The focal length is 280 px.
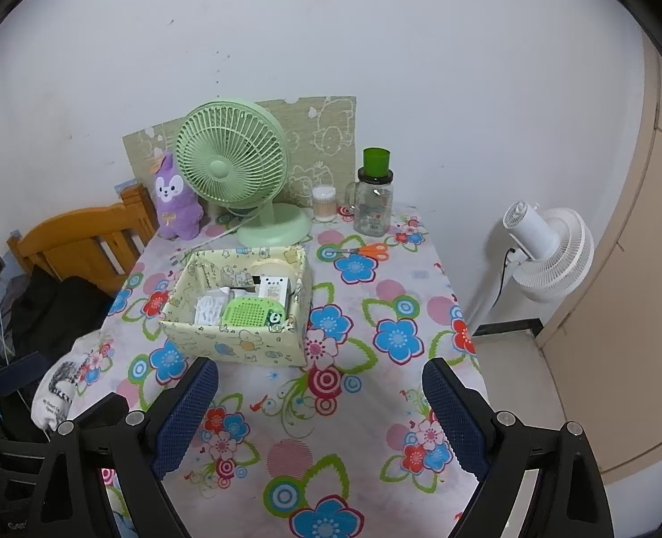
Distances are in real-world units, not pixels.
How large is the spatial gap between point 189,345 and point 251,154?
0.303m

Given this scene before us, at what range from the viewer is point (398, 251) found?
1.841 ft

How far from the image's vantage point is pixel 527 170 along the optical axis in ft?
2.027

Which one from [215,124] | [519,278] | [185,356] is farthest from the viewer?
[519,278]

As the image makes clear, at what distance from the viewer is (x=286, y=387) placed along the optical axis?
1.159 ft

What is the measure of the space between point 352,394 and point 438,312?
207mm

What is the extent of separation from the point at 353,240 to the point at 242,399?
0.389 meters

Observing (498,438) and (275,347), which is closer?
(498,438)

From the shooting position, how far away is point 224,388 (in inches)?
13.73

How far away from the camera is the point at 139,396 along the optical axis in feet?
1.065

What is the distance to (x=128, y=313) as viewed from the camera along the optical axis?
0.449 meters

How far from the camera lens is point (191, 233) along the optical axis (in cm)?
61.5

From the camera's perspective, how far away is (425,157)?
0.618 m

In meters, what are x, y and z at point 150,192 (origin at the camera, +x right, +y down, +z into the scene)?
(-0.503, -0.223, 0.631)

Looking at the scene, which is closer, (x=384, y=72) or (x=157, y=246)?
(x=384, y=72)

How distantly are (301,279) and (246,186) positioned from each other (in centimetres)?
19.2

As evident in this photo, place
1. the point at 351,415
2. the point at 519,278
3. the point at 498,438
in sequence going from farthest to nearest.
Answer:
1. the point at 519,278
2. the point at 351,415
3. the point at 498,438

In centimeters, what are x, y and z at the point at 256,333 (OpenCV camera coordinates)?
(-8.8, 7.6, 31.1)

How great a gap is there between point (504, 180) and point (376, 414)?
706mm

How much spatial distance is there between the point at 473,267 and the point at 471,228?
0.576 ft

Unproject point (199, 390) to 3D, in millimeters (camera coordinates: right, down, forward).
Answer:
(-51, 47, 91)

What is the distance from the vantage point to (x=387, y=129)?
0.571 m

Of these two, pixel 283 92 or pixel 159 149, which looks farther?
pixel 159 149
